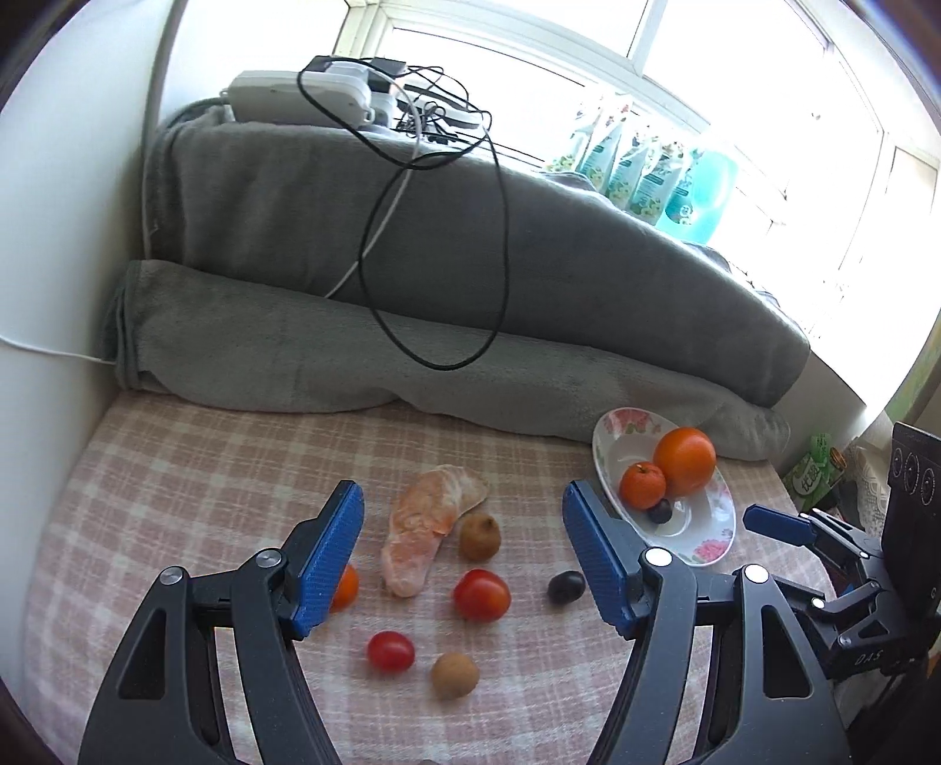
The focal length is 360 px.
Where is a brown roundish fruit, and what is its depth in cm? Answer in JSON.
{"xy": [480, 537], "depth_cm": 20.7}
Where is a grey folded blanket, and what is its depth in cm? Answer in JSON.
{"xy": [412, 365], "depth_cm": 26.1}
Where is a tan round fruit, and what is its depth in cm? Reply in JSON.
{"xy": [454, 675], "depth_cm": 14.1}
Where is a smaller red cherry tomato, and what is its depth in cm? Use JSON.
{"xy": [390, 651], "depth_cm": 14.3}
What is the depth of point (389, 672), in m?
0.146
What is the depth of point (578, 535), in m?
0.095
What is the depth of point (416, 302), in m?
0.283
